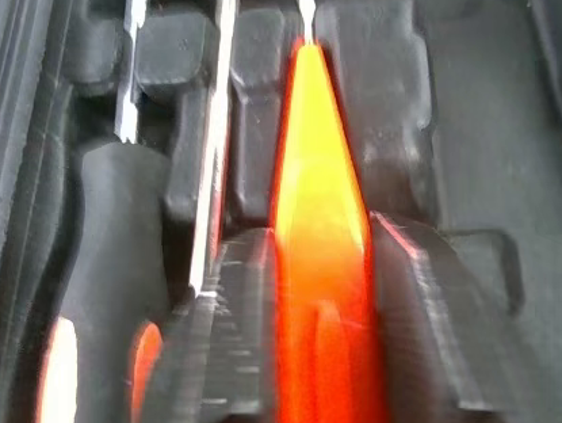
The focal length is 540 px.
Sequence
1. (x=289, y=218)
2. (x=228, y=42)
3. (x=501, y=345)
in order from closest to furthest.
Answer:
(x=501, y=345) < (x=289, y=218) < (x=228, y=42)

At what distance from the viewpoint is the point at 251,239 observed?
90mm

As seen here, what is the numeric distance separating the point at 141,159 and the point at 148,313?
3.1 cm

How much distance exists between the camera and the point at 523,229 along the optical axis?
4.08 inches

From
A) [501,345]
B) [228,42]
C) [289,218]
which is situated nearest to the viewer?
[501,345]

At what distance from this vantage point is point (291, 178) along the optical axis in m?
0.095

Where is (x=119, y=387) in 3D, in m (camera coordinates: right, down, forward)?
(-0.027, 0.029, 0.088)

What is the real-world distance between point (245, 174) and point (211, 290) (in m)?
0.035

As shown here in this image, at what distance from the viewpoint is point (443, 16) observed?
0.122 meters

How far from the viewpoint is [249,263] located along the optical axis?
0.082 meters

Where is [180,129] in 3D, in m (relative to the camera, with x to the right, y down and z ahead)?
(-0.021, -0.017, 0.110)

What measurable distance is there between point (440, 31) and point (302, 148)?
4.9 cm

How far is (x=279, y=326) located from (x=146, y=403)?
0.028m

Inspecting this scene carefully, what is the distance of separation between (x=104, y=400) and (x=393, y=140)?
0.222 ft

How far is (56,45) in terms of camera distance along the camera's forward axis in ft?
0.380

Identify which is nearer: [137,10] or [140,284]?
[140,284]

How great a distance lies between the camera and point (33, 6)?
4.58 inches

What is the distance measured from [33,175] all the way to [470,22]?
0.099 m

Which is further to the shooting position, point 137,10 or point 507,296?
point 137,10

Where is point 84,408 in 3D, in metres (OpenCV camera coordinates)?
(-0.033, 0.033, 0.088)

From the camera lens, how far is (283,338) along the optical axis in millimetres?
80

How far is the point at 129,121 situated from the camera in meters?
0.113

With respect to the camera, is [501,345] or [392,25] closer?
[501,345]
